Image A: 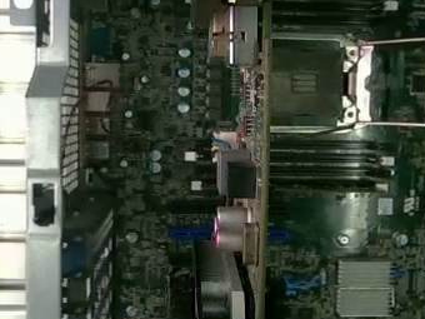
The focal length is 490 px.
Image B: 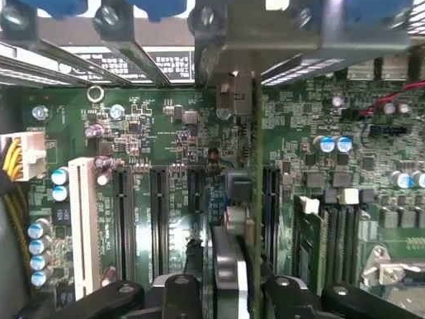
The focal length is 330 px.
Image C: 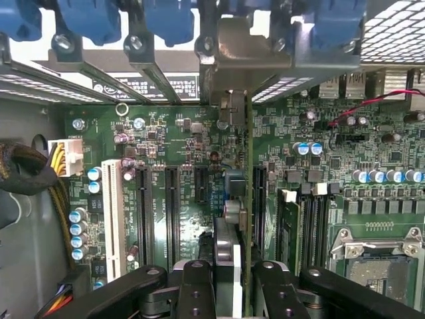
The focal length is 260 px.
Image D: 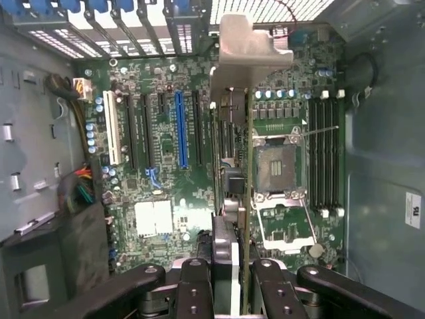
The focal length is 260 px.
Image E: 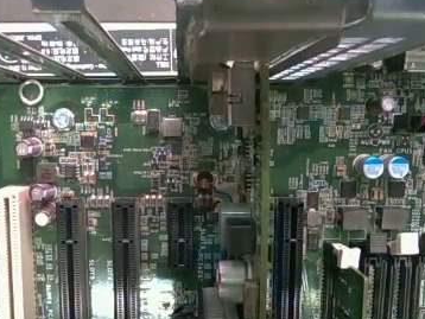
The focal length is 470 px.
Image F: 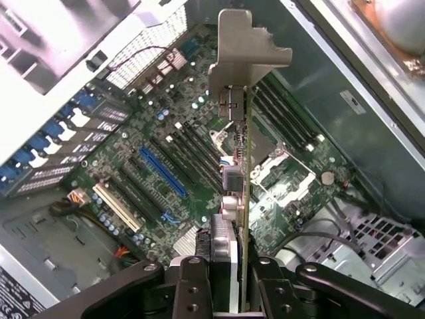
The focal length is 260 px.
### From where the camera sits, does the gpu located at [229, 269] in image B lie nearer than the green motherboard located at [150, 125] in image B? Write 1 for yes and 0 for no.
1

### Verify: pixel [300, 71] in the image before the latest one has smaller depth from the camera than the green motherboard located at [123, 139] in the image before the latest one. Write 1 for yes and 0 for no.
1

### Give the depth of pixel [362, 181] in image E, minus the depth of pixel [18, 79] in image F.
-195 millimetres

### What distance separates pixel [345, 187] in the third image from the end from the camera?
approximately 339 millimetres

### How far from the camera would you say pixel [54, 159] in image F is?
approximately 286 millimetres

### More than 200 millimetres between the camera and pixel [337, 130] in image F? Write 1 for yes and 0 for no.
1

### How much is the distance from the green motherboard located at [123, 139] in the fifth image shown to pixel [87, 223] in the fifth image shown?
approximately 35 millimetres

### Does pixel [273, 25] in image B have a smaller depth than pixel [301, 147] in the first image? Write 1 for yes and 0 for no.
1

